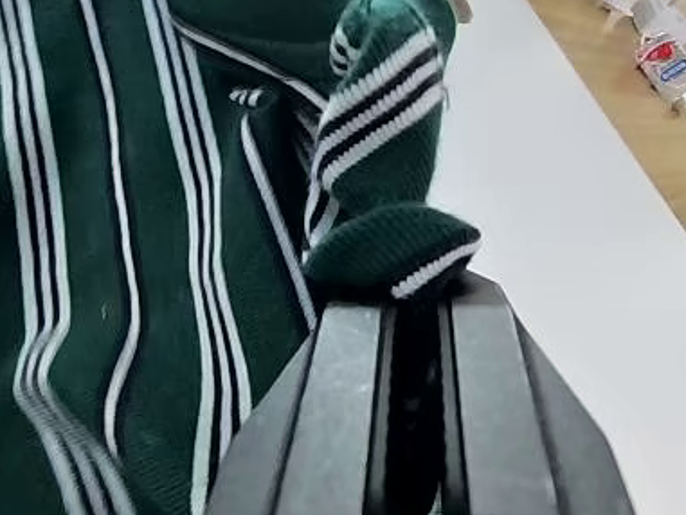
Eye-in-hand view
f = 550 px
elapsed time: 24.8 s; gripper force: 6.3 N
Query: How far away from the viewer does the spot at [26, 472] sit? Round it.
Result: 0.13 m
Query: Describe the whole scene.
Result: A dark green cloth with white and black stripes covers much of the left side, with a folded part rising near the tips of a dark gripper. A plain white surface lies to the right. Beyond its edge is a tan, wood-coloured area with some small packaging in the top corner.
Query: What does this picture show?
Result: It shows a dark gripper at a bunched-up piece of green striped fabric lying on a white surface.
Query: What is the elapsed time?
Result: The elapsed time is 24.8 s.
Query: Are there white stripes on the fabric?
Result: Yes, the fabric has white stripes.
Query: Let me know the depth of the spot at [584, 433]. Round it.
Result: 0.06 m
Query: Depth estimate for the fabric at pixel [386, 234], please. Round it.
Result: 0.08 m
